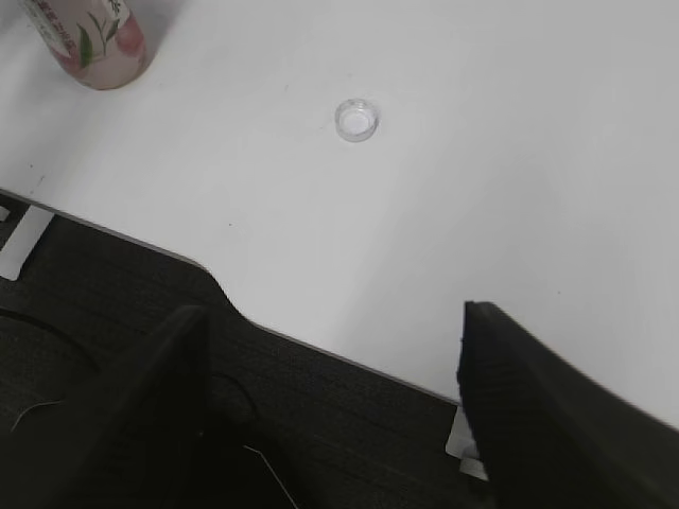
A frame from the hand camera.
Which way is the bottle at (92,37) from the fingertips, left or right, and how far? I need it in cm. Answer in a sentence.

The lateral move that lines the hand up with the bottle at (92,37) is 15.5 cm to the left.

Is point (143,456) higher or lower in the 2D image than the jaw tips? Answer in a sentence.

In the 2D image, point (143,456) appears lower than the jaw tips.

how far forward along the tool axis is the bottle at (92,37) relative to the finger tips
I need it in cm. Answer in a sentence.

Measured along the approach axis, the fingertips are short of the bottle at (92,37) by 27.3 cm.

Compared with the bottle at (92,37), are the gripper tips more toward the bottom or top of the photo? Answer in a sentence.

The gripper tips are nearer the bottom of the photo than the bottle at (92,37).

